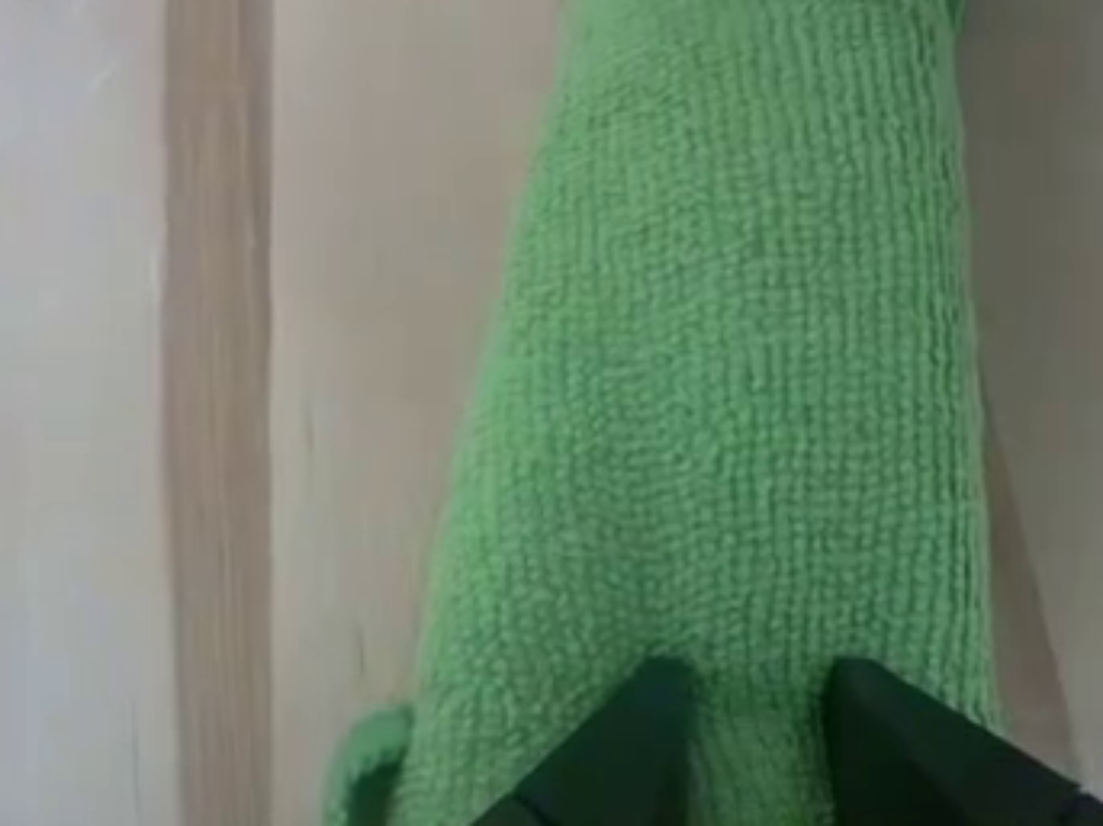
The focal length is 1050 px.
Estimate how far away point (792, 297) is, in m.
0.117
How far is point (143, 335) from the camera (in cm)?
13.9
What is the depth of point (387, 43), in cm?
15.3
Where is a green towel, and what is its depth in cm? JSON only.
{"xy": [715, 499], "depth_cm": 11.1}
